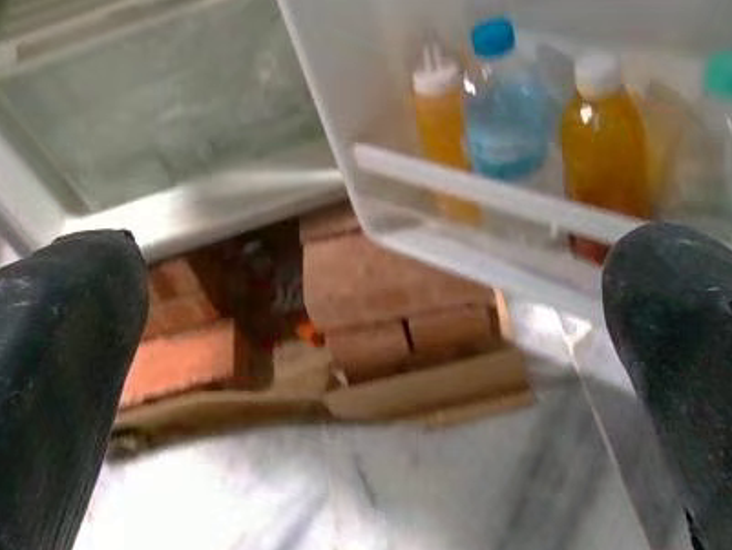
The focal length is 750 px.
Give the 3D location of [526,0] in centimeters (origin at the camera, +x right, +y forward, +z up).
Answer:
(10.5, 47.5, 17.8)

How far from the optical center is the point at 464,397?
89.7 cm

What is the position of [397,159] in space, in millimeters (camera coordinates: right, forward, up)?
(25, 595, 93)

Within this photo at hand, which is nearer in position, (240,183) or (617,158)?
(617,158)

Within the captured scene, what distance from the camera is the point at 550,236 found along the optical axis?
584 mm

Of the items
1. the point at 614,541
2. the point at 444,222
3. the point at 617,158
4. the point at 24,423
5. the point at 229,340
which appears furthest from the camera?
the point at 229,340

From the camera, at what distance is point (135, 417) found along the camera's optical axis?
93.8 cm

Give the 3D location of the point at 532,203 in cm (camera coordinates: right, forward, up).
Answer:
(12.0, 53.6, 5.2)

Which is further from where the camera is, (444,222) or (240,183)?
(240,183)

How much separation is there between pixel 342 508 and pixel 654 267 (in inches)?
32.52

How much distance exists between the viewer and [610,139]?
1.606 feet

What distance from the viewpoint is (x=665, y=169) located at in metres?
0.499

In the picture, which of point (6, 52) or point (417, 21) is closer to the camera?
point (417, 21)

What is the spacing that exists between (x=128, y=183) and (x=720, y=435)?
891 millimetres

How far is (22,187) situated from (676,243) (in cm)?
86.9

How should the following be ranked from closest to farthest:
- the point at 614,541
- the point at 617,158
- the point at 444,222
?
1. the point at 617,158
2. the point at 444,222
3. the point at 614,541

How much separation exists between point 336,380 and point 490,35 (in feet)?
1.816

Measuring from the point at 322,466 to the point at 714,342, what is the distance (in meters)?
0.863

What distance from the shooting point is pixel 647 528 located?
781 mm

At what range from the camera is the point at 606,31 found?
1.502 ft

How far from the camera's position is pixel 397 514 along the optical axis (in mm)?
853

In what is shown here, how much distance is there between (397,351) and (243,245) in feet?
0.998

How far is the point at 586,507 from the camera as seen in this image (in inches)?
31.89
